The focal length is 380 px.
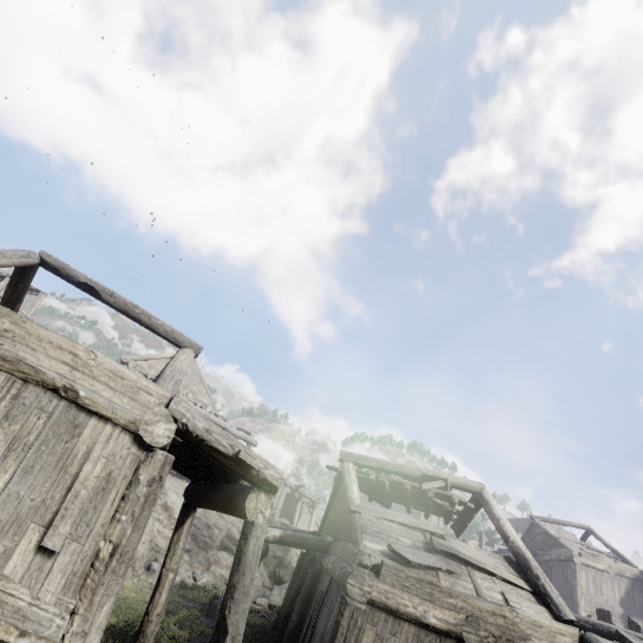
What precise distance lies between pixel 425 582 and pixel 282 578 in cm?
1902

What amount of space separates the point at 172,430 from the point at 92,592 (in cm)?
221

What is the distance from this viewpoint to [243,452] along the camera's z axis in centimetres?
631

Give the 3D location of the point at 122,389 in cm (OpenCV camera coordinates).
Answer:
(-317, 111, 596)

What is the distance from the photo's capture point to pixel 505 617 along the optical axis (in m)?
7.89

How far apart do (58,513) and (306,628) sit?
8.07m

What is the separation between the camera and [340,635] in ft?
23.7

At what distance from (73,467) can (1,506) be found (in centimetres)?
83

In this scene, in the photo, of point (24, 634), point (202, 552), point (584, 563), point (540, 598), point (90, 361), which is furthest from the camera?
point (584, 563)

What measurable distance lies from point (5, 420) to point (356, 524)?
7889 mm

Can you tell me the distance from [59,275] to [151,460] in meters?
7.48

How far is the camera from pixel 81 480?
5.21 m

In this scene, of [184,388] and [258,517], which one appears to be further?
[184,388]

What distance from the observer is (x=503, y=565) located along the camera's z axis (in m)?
9.74

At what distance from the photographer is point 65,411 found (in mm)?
5483

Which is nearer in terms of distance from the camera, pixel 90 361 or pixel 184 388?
pixel 90 361

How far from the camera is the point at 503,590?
8681 millimetres

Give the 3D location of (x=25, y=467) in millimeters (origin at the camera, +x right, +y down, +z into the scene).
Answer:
(-3953, 1970, 4981)

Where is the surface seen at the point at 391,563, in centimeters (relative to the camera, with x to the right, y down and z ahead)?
(156, 544, 834)

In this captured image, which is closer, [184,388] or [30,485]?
[30,485]

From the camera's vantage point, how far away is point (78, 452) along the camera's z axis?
538 centimetres

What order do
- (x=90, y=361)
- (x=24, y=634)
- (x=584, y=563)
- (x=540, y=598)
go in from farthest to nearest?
(x=584, y=563) → (x=540, y=598) → (x=90, y=361) → (x=24, y=634)

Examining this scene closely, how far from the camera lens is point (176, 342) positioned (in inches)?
440
